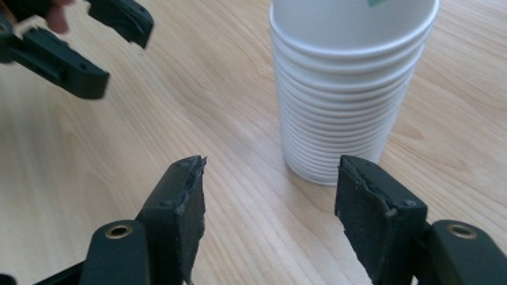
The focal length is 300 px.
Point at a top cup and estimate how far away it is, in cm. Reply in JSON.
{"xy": [360, 29], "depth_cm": 11.0}
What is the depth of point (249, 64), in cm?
28.9
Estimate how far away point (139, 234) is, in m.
0.07
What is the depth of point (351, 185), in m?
0.09
